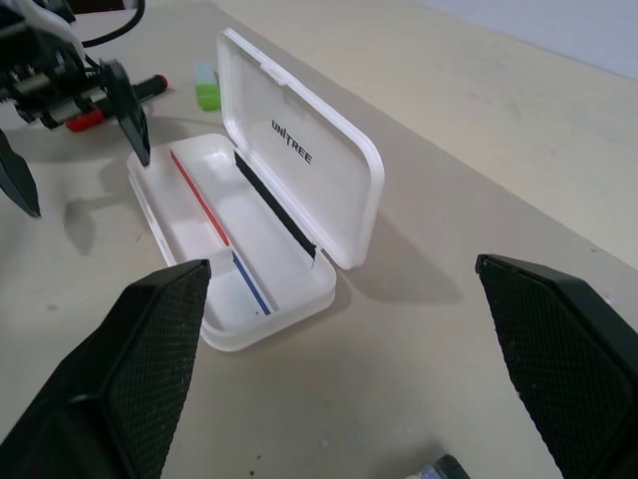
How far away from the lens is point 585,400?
63 millimetres

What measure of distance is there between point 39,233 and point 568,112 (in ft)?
1.84

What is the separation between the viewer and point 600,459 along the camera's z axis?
0.06 metres

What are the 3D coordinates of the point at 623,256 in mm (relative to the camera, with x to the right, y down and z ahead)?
(235, 12, 290)

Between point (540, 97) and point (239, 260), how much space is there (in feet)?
1.52

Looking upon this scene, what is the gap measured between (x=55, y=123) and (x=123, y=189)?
0.221 ft

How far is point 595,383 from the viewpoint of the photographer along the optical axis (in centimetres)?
6.1

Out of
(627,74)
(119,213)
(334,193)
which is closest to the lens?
(334,193)

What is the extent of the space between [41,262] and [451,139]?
377 millimetres

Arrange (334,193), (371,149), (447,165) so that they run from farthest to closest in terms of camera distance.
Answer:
(447,165)
(334,193)
(371,149)

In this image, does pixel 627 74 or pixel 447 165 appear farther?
pixel 627 74

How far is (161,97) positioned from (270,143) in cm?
21.8

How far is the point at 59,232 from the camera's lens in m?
0.28

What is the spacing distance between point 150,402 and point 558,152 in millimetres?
453

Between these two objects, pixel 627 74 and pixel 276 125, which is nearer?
pixel 276 125

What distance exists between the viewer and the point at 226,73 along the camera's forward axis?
0.30m

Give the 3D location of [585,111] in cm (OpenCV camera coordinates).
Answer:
(33.6, -15.8, 47.3)

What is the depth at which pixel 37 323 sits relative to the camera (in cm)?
22.8

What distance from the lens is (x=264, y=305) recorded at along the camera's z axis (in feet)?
0.78

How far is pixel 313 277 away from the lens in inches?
10.08

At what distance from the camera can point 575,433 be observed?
0.07 m

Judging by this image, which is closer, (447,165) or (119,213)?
(119,213)

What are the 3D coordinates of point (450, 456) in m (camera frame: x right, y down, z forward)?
(0.063, 0.097, 0.175)
